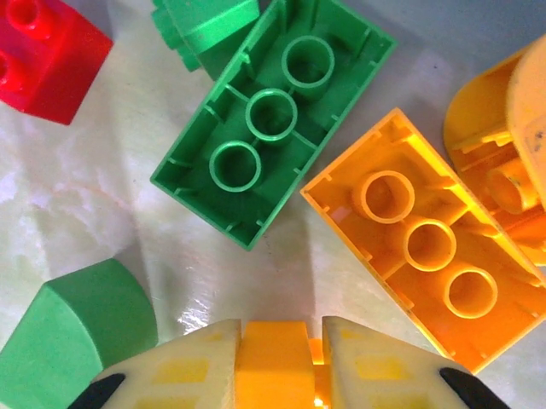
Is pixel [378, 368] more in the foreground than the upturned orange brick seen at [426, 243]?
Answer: yes
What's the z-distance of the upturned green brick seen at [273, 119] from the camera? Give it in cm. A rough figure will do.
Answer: About 10 cm from the camera.
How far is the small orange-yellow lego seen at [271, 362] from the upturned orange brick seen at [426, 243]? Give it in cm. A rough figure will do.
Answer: About 5 cm, straight-line.
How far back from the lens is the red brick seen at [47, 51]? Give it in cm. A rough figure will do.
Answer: Looks like 9 cm.
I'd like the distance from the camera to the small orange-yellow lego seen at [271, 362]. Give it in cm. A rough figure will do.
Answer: Close to 8 cm.
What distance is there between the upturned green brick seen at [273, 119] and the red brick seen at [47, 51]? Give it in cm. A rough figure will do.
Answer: It's about 6 cm.
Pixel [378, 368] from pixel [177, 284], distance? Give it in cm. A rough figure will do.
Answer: Estimated: 7 cm.
